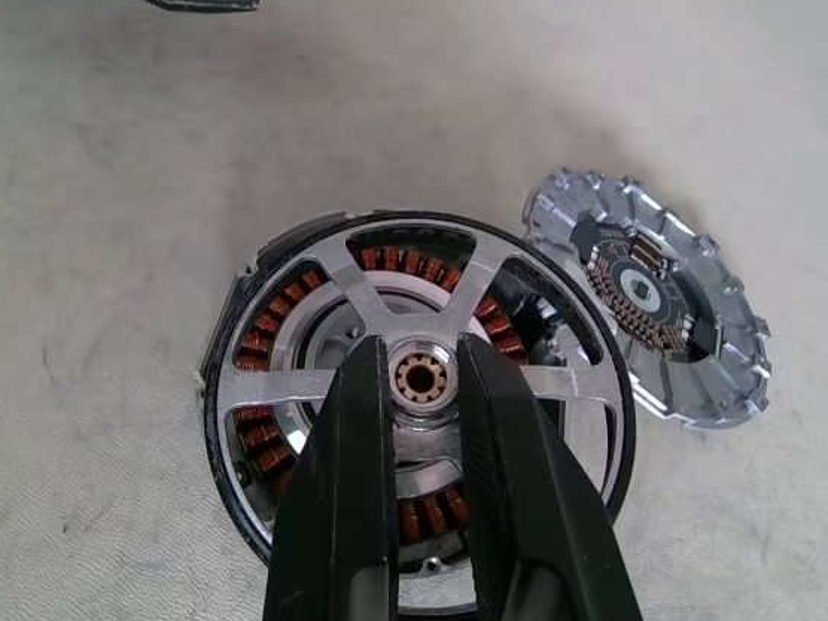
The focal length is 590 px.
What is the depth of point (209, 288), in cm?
17.0
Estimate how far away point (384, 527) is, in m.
0.06
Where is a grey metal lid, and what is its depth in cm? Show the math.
Position in the image: (688, 332)
Endpoints: (570, 168), (745, 421)
Apparent size = √((745 - 570)² + (421 - 168)²) = 308 px
Actual size ≈ 8.9 cm
Depth = focal length × actual size / apparent size = 590 × 8.9 / 308 = 17.0 cm
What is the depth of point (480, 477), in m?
0.07
